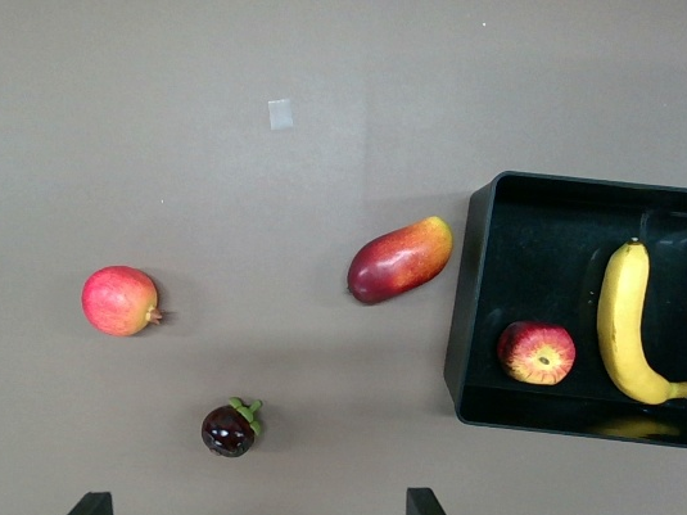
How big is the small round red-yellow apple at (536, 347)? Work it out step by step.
True span ~ 6.3 cm
Edges: (536, 321), (536, 383)
Span in the image = 383 - 321 = 62 px
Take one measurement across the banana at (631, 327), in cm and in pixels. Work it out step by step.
True span ~ 16.6 cm
Edges: (609, 261), (658, 403)
Span in the image = sqrt((658 - 609)**2 + (403 - 261)**2) = 150 px
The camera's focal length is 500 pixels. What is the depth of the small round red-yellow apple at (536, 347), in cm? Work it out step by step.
Depth = focal length * true span / span in the image = 500 * 6.3 / 62 = 50.8 cm
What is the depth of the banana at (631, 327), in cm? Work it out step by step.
Depth = focal length * true span / span in the image = 500 * 16.6 / 150 = 55.3 cm
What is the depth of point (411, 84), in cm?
52.2
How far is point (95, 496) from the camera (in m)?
0.144
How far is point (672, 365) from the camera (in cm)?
56.4
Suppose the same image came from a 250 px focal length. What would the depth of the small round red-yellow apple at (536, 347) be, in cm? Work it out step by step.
Depth = focal length * true span / span in the image = 250 * 6.3 / 62 = 25.4 cm
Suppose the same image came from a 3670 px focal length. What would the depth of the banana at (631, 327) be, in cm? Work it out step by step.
Depth = focal length * true span / span in the image = 3670 * 16.6 / 150 = 406.1 cm
